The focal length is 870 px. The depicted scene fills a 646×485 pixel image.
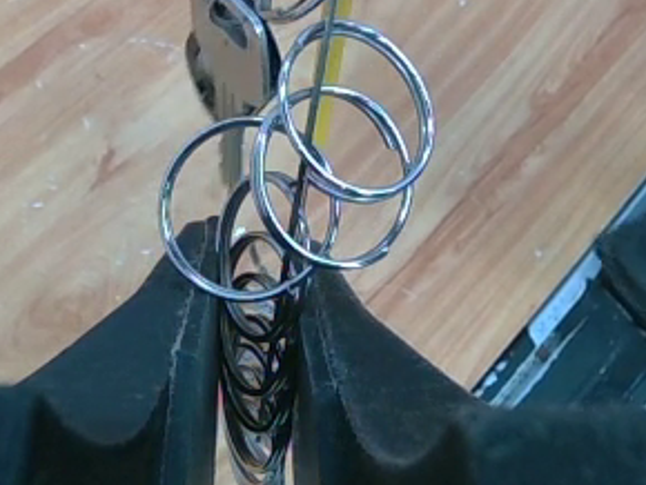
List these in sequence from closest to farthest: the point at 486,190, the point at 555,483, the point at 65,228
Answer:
the point at 555,483 < the point at 65,228 < the point at 486,190

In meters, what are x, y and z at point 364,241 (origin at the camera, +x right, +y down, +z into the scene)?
(0.020, -0.001, 0.447)

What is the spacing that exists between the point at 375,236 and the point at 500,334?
0.272 ft

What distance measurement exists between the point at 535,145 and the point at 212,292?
40.4cm

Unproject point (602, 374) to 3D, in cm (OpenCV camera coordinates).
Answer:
(14.6, 6.8, 48.0)

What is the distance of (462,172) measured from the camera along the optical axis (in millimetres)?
473

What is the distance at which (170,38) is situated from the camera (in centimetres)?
42.9

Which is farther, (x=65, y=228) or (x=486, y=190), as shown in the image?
(x=486, y=190)

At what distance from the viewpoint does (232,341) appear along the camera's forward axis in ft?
0.37

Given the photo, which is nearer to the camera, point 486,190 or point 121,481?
point 121,481

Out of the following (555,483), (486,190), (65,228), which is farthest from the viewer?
(486,190)

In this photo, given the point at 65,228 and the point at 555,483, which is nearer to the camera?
the point at 555,483

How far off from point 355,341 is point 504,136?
40.5 cm

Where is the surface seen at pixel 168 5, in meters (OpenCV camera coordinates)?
(-0.079, -0.121, 0.432)

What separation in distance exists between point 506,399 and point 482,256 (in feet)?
0.24

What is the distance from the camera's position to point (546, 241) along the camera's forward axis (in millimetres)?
482

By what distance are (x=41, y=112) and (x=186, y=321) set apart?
0.33 metres

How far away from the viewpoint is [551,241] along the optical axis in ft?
1.59

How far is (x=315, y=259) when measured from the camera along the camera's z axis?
0.410 ft

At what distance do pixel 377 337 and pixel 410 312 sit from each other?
1.155ft

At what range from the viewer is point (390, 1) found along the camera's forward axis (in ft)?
1.56

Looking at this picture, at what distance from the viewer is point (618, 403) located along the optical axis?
47.8 centimetres

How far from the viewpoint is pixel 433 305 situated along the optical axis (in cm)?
45.4
